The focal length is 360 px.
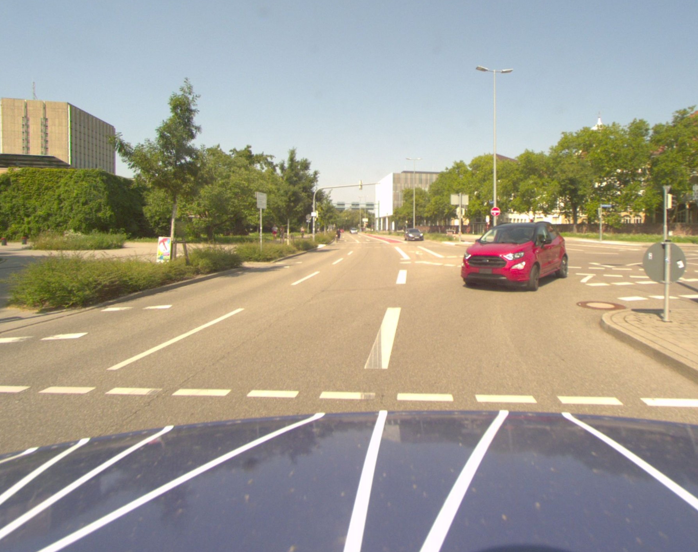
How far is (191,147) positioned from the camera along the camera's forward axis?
11947 millimetres

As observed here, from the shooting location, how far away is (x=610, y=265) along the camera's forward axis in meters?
13.3

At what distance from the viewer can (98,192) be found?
30.2 meters

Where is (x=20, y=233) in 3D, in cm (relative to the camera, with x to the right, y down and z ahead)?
(-2512, -351, 3003)

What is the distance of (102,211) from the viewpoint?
1190 inches

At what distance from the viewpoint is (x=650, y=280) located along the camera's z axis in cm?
462

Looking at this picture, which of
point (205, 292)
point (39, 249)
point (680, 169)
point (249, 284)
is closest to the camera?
point (205, 292)

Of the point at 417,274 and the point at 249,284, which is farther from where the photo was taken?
the point at 417,274

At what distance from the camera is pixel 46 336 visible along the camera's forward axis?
21.7 ft

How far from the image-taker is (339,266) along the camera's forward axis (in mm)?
15880

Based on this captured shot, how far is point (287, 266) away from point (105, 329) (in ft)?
32.4

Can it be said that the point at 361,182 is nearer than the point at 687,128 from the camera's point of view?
Yes

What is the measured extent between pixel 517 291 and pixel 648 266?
4.27 metres

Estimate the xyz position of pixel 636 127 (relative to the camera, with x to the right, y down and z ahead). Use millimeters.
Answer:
(45426, -23155, 49663)

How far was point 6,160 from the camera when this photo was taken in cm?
4903

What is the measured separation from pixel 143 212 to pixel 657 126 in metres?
69.2

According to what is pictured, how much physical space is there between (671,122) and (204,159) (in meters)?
69.0

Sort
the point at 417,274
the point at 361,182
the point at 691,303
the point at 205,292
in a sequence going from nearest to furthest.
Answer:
1. the point at 691,303
2. the point at 205,292
3. the point at 417,274
4. the point at 361,182

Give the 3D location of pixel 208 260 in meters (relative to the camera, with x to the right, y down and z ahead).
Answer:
(-4.78, -0.62, 12.92)

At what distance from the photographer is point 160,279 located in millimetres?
9945

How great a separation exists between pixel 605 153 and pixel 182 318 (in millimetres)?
64331

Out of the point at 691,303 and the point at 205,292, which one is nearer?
the point at 691,303

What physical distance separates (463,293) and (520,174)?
66.4 metres
